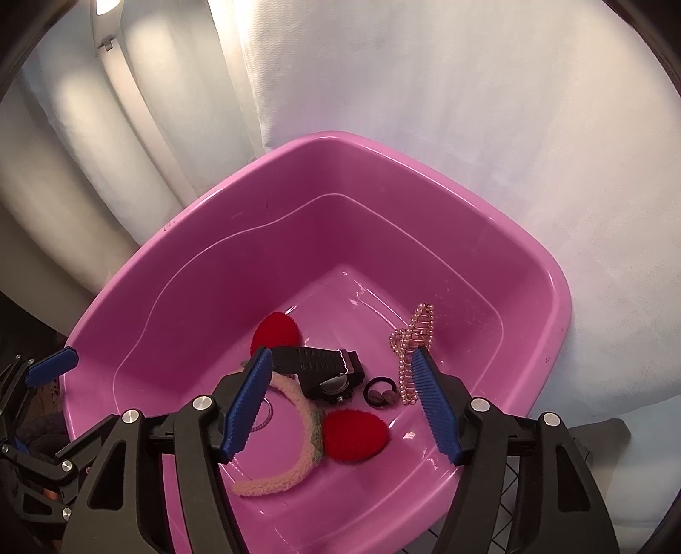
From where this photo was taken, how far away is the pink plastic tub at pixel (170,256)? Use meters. 0.188 meters.
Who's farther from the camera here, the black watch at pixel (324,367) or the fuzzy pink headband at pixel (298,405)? The fuzzy pink headband.
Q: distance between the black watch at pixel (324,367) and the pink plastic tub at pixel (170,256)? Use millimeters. 162 millimeters.
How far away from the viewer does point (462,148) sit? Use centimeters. 16.7 centimeters.
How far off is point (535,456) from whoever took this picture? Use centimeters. 5.3 centimeters.
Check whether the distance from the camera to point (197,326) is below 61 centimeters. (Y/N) Y.
